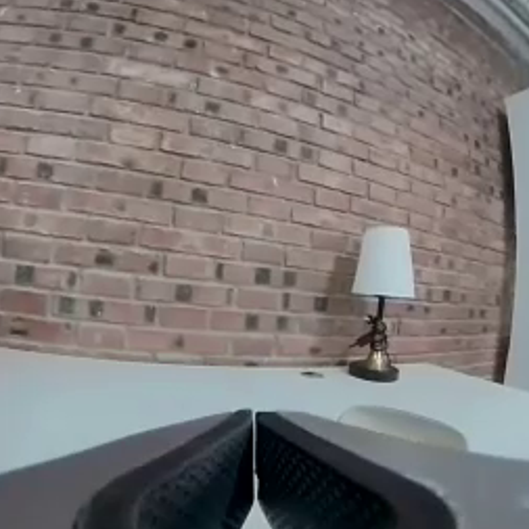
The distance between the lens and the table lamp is 0.72 m.
